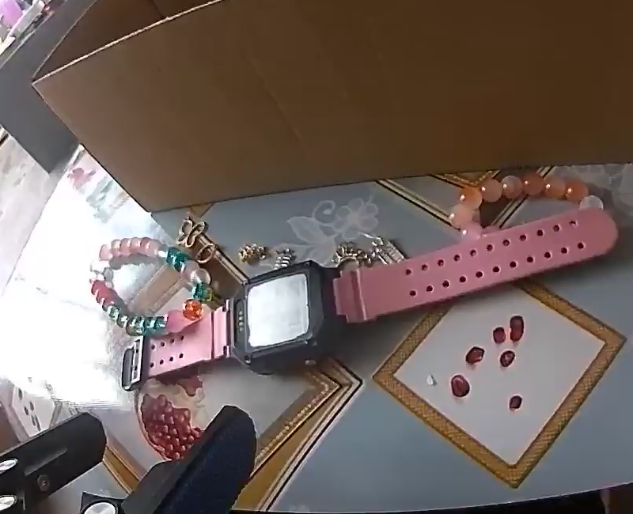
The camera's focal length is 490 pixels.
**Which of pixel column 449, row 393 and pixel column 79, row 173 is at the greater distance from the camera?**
pixel column 79, row 173

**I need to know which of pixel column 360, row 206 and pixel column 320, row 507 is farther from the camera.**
pixel column 360, row 206

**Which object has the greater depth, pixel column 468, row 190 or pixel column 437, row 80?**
pixel column 468, row 190

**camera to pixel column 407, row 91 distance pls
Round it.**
roughly 17 centimeters

